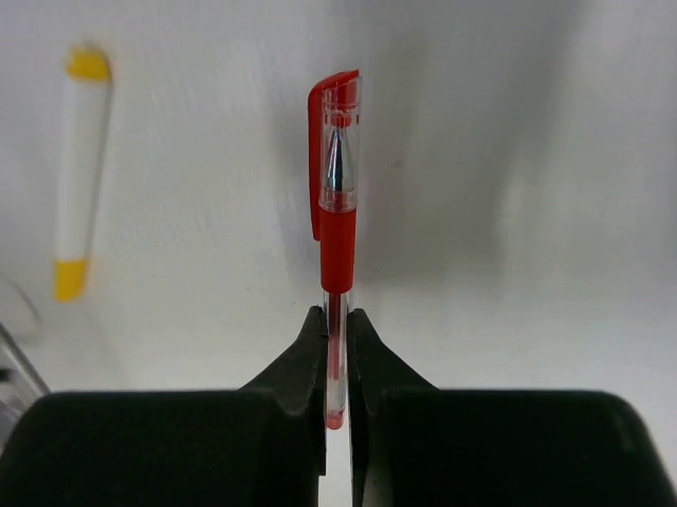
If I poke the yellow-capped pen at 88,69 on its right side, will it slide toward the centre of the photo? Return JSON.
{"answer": "no"}

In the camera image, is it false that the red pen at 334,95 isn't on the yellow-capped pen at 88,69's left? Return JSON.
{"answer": "no"}

